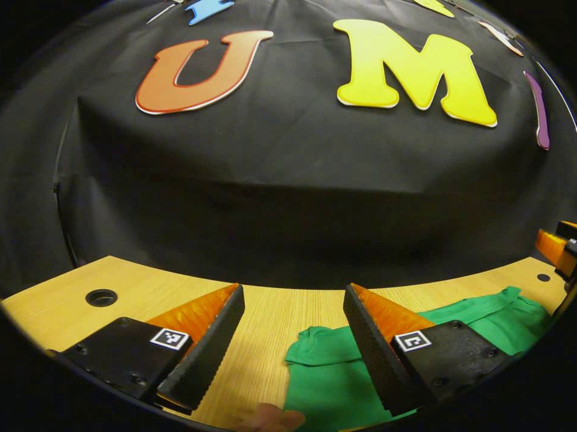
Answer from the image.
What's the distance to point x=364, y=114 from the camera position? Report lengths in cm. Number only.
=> 20.4
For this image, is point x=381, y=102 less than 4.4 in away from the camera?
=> No
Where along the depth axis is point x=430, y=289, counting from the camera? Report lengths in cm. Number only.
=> 22.1
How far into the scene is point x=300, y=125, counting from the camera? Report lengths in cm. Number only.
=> 22.3
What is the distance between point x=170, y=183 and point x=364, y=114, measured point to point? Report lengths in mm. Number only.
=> 317
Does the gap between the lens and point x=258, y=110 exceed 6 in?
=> Yes
